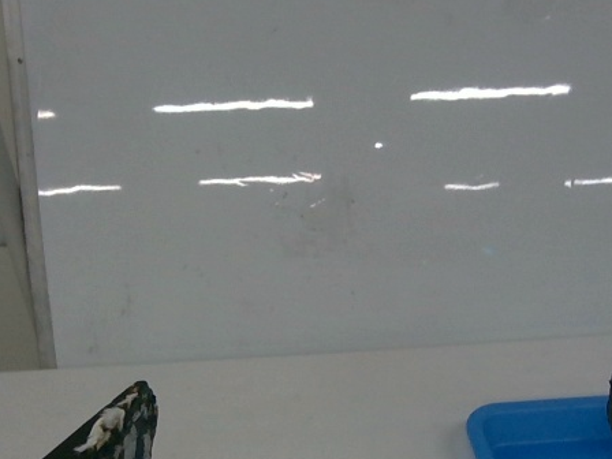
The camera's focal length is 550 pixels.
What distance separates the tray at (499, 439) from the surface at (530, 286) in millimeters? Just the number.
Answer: 233
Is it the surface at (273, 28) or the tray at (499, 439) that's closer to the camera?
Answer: tray at (499, 439)
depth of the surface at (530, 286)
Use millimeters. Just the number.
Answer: 637
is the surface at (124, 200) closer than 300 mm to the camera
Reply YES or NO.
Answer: NO.
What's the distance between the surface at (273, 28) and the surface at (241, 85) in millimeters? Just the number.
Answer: 71
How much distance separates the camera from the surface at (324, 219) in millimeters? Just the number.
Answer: 639
